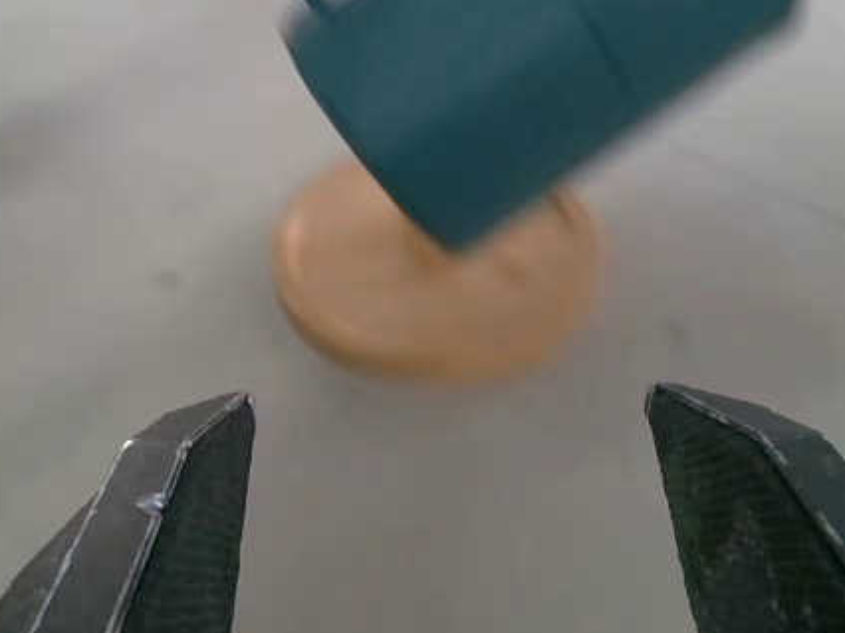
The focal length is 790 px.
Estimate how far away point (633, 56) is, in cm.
17.9
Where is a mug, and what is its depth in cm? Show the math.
Pixel: (542, 34)
Opposite edges: (290, 51), (740, 51)
Span in pixels = 740 - 290 = 450 px
True span ~ 10.9 cm
Depth = focal length * true span / span in pixels = 790 * 10.9 / 450 = 19.1 cm
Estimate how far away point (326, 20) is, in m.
0.190
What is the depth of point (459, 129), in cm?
18.7
